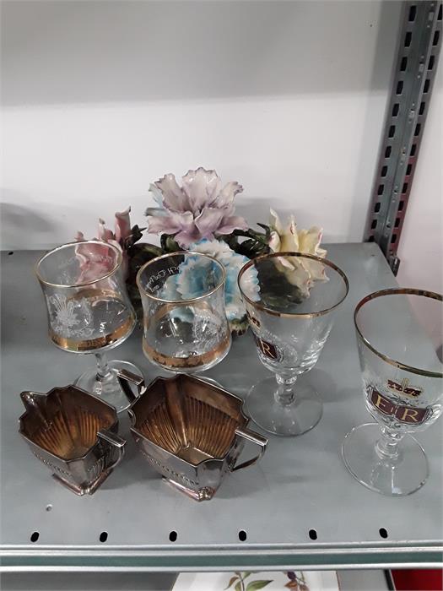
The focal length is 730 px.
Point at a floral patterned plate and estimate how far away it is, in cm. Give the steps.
Pixel: (258, 581)
Edge pixels: (175, 581), (337, 581)
Size in pixels = 337 - 175 = 162 px
True size ≈ 14.7 cm
Distance from the camera = focal length · true size / size in pixels = 730 · 14.7 / 162 = 66.2 cm
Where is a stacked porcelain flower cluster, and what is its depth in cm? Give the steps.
Pixel: (210, 236)
Edge pixels: (78, 233), (323, 257)
Size in pixels = √((323 - 78)² + (257 - 233)²) = 246 px
True size ≈ 21.9 cm
Distance from the camera = focal length · true size / size in pixels = 730 · 21.9 / 246 = 65.0 cm
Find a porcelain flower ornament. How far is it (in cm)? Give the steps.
Pixel: (194, 207)
Edge pixels: (146, 210), (233, 205)
Size in pixels = √((233 - 146)² + (210 - 205)²) = 87 px
True size ≈ 7.7 cm
Distance from the camera = focal length · true size / size in pixels = 730 · 7.7 / 87 = 64.6 cm
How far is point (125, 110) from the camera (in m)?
0.721
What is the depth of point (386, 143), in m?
0.735
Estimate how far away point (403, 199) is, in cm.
76.3
